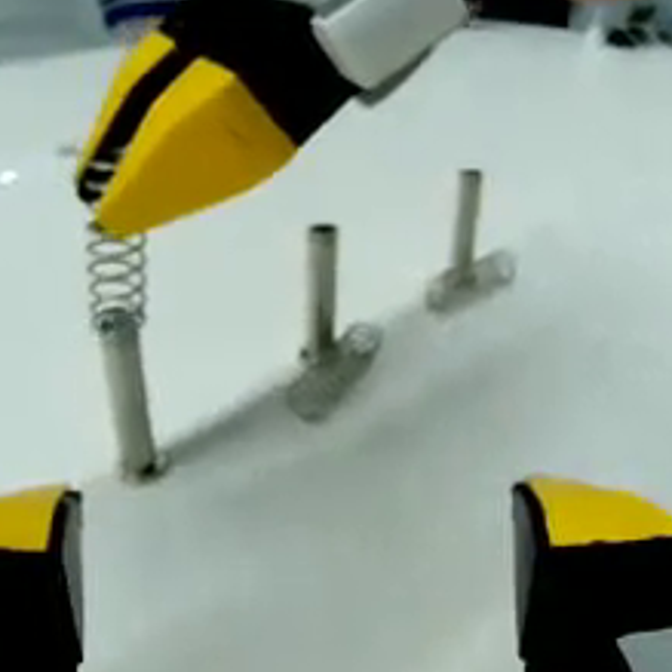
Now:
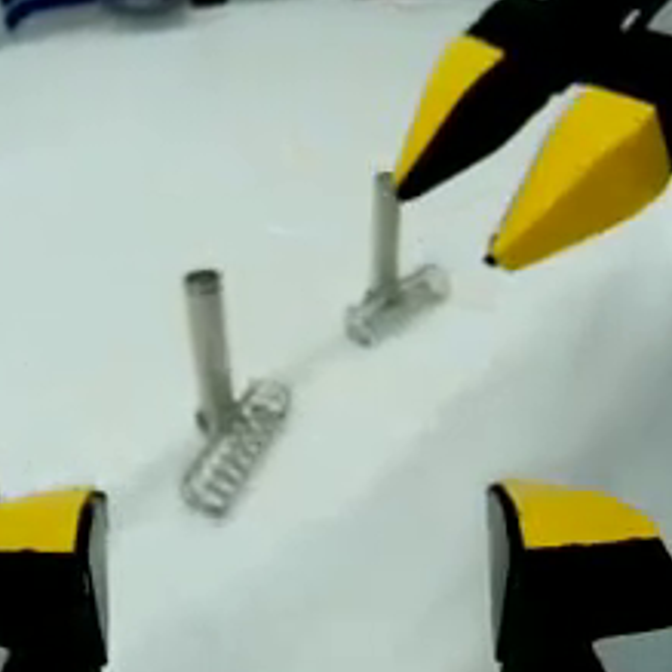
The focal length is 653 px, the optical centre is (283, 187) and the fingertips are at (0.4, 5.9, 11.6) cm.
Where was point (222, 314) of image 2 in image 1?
[335, 264]
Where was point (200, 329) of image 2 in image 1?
[317, 274]
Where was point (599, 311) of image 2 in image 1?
[648, 308]
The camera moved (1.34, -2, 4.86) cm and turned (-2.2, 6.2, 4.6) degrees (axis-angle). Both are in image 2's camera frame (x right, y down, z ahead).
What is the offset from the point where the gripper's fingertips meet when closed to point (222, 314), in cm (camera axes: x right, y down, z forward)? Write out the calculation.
In image 1: (335, 264)
Lens distortion: small
Corrected for the turn = (335, 264) rotated by (2.2, -6.2, -4.6) degrees = (269, 237)
Parallax in y = 237 − 314 = -77 px
Pixels from centre = 237 − 187 = 50 px
Depth = (focal length × move down − pixels from centre × move ahead) / parallax = (653 × (-2) − 50 × 4.86) / (-77) = (-1306 − 243) / (-77) = -1549 / (-77) = 20.1 cm
Right of the camera = (x − centre x) × depth / focal length = (222 − 283) × 20.1 / 653 = -1.9 cm
Down from the camera = (y − centre y) × depth / focal length = (314 − 187) × 20.1 / 653 = 3.9 cm
From the fingertips = (right, down, depth) − fingertips = (-1.9, 3.9, 20.1) − (0.4, 5.9, 11.6) = (-2.3, -2.0, 8.5) cm
Between the fingers? no
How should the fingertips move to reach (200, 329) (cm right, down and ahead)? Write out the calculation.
In image 1: (317, 274)
Lens distortion: small
Corrected for the turn = (317, 274) rotated by (2.2, -6.2, -4.6) degrees = (252, 248)
Parallax in y = 248 − 329 = -81 px
Pixels from centre = 248 − 187 = 61 px
Depth = (focal length × move down − pixels from centre × move ahead) / parallax = (653 × (-2) − 61 × 4.86) / (-81) = (-1306 − 296.46) / (-81) = -1602.46 / (-81) = 19.8 cm
Right of the camera = (x − centre x) × depth / focal length = (200 − 283) × 19.8 / 653 = -2.5 cm
Down from the camera = (y − centre y) × depth / focal length = (329 − 187) × 19.8 / 653 = 4.3 cm
From the fingertips = (right, down, depth) − fingertips = (-2.5, 4.3, 19.8) − (0.4, 5.9, 11.6) = (-2.9, -1.6, 8.2) cm
Between the fingers? no
